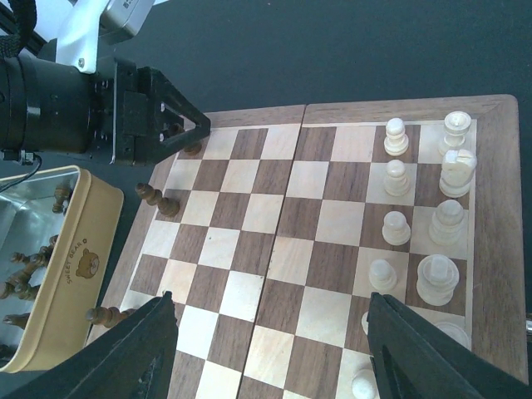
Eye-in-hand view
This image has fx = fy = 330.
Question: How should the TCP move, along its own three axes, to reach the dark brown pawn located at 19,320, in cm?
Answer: It's 23.2 centimeters left, 15.9 centimeters down and 14.5 centimeters forward in the gripper's frame.

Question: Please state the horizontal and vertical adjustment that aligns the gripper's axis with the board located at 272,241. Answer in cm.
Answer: Aligning the claw with the board located at 272,241 in gripper coordinates takes 0.2 centimeters right and 5.6 centimeters down.

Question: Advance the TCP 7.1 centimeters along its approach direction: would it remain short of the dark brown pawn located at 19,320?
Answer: yes

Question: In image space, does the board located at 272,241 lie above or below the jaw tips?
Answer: The board located at 272,241 appears above the jaw tips in the frame.

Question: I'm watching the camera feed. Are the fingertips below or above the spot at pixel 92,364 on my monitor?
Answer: The fingertips appear above the spot at pixel 92,364 in the photo.

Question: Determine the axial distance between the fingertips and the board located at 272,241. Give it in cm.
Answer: About 12.4 centimeters, forward only.

